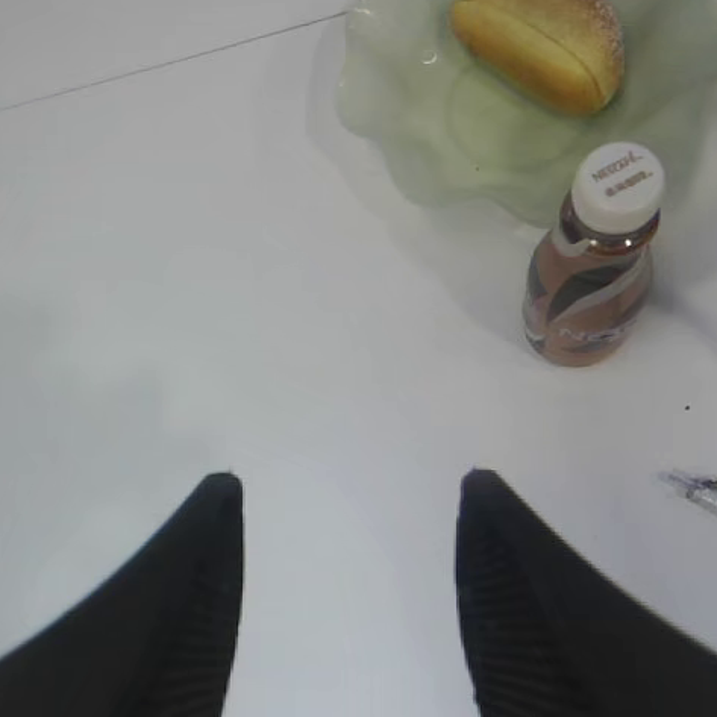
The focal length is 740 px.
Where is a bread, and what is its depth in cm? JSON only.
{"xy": [540, 44], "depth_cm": 43.3}
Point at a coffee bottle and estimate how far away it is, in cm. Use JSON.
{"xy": [596, 267], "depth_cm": 31.3}
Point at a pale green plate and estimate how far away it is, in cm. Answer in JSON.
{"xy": [402, 135], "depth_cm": 46.9}
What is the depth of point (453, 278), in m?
0.452
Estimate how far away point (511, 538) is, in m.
0.095
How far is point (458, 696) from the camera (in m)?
0.377
